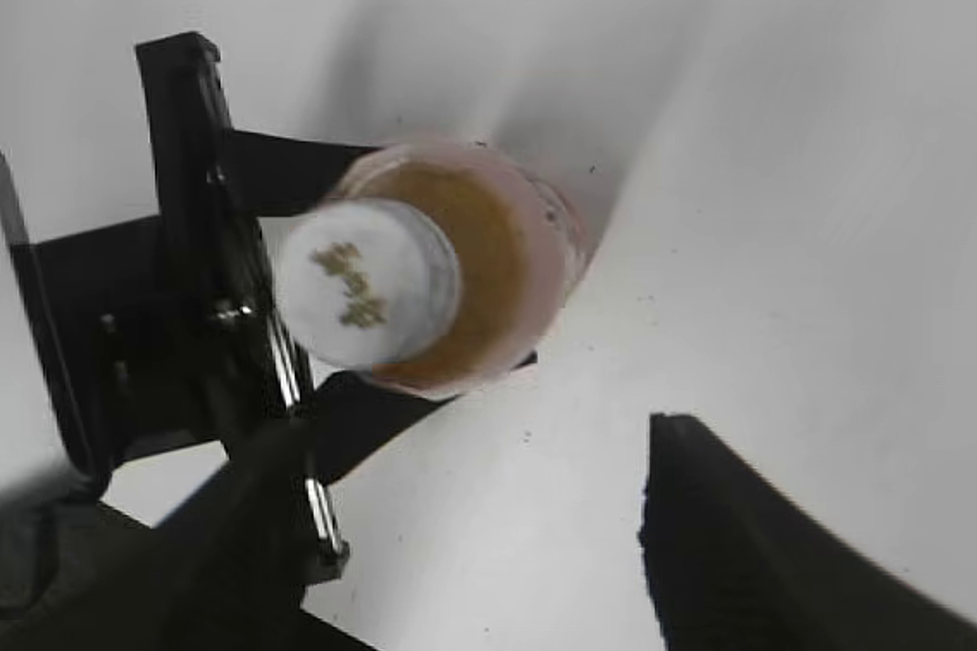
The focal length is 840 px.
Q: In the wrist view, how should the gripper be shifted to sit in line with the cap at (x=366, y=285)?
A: Correction is 1.7 cm left and 2.0 cm up.
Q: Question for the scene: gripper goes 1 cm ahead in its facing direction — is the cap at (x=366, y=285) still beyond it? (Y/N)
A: Y.
